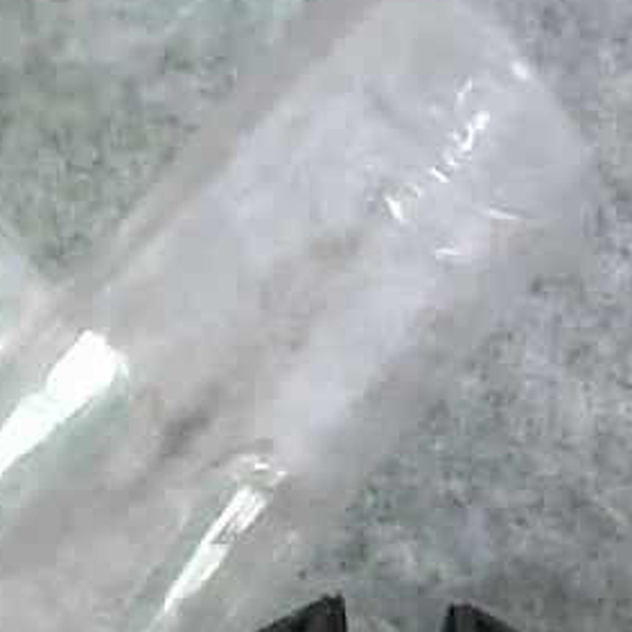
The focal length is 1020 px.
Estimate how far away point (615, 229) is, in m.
0.147
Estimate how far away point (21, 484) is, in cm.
14.2
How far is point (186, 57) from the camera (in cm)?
14.9
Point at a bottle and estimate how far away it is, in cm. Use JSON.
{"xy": [104, 515], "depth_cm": 14.2}
